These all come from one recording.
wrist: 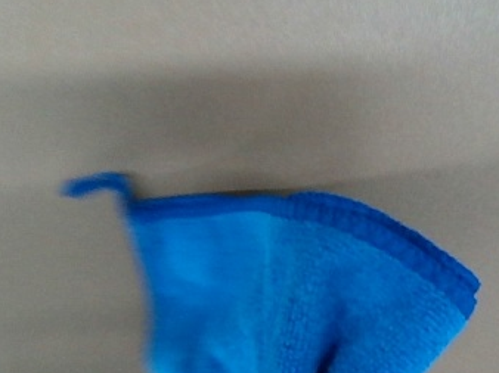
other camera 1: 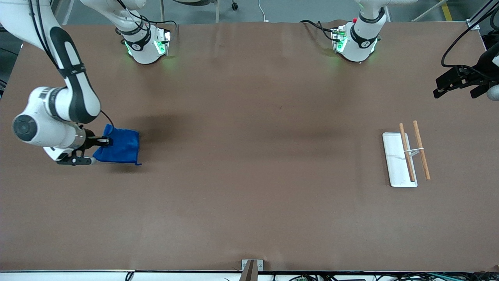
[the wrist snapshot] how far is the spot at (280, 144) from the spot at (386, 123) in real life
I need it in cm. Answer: 4.2 cm
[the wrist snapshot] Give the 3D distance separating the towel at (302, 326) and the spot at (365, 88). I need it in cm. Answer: 11.7 cm
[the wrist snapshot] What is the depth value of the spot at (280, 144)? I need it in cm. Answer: 23.0 cm
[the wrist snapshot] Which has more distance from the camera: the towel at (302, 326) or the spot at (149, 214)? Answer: The spot at (149, 214)
